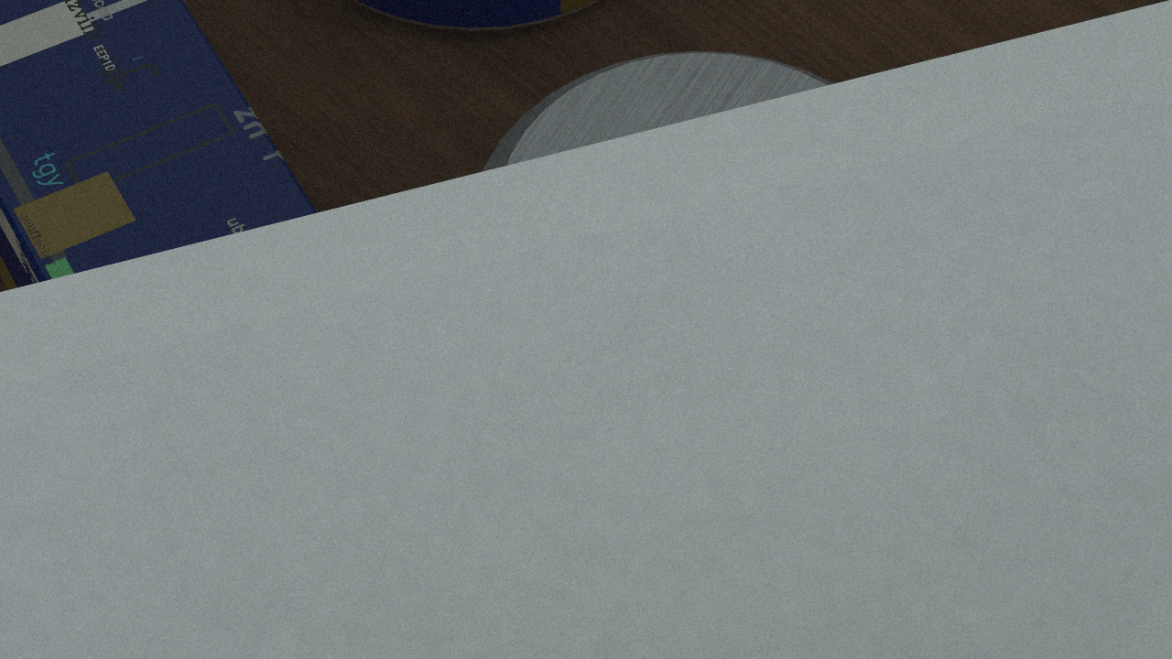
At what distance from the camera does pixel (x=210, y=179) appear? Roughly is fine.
50 cm
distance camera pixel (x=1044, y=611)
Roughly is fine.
35 cm
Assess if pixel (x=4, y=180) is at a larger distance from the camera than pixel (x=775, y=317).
yes
